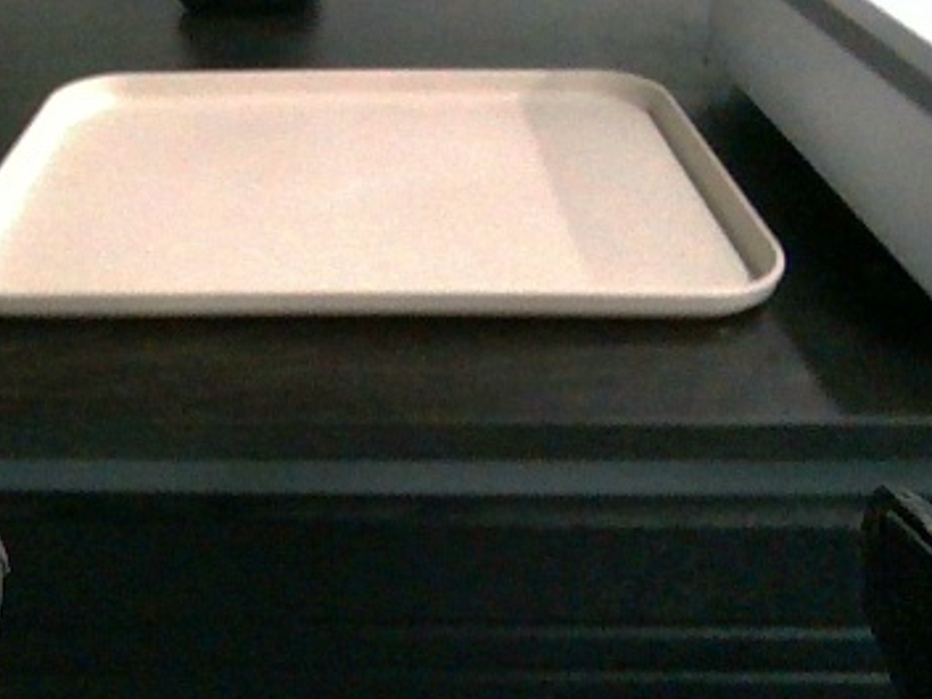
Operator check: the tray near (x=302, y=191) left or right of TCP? Left.
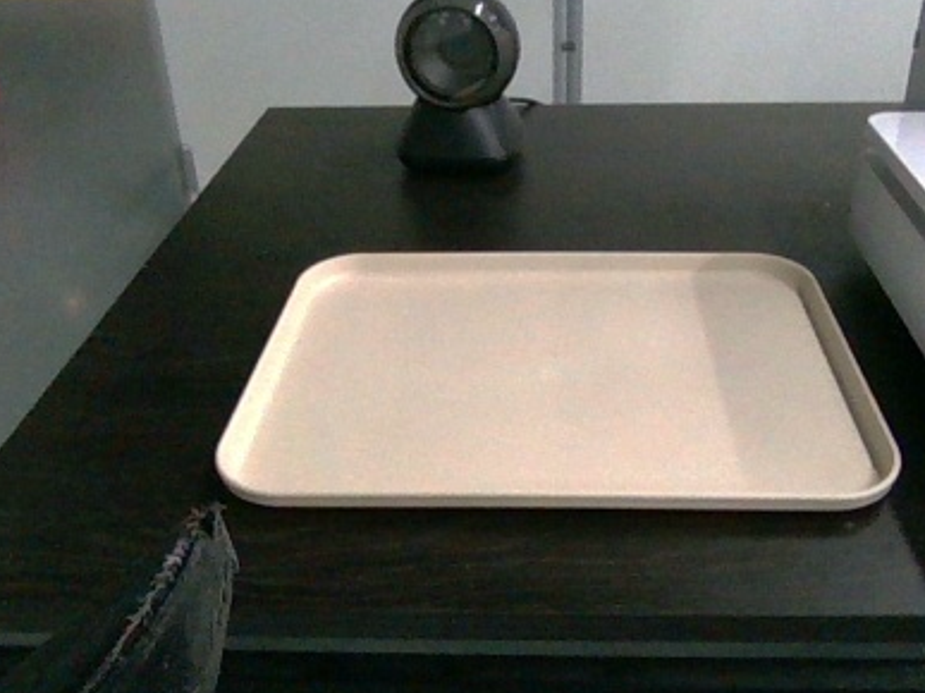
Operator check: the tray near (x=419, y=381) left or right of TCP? Left.
